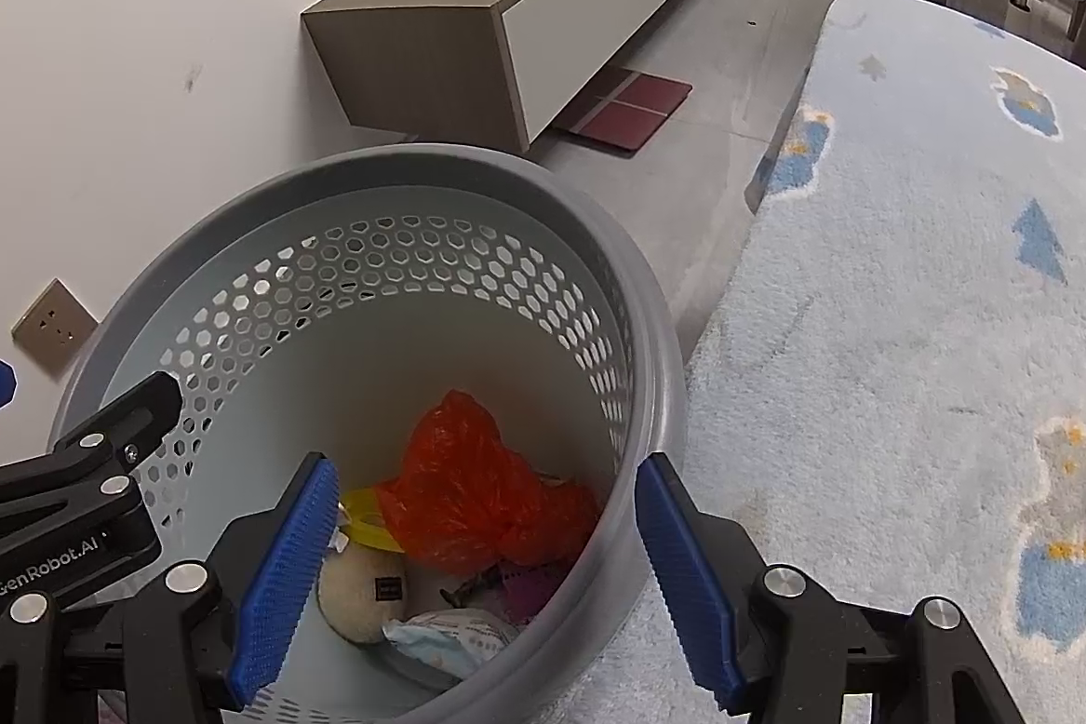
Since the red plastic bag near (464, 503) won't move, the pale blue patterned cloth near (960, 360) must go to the left in the image to meet it.
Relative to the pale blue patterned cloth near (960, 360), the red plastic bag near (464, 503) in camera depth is farther.
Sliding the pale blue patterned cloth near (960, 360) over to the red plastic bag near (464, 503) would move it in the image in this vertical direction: down.
